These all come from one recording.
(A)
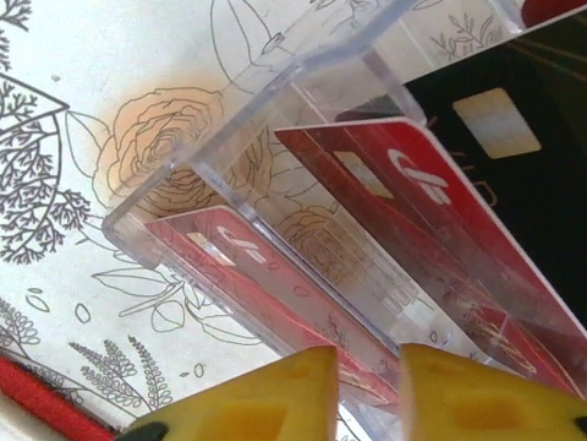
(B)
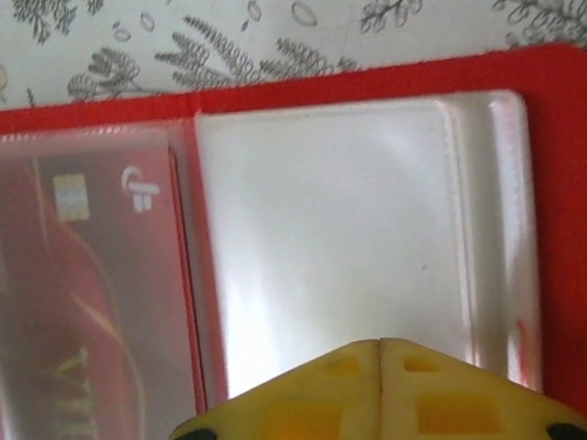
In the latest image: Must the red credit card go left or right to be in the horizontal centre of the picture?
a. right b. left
a.
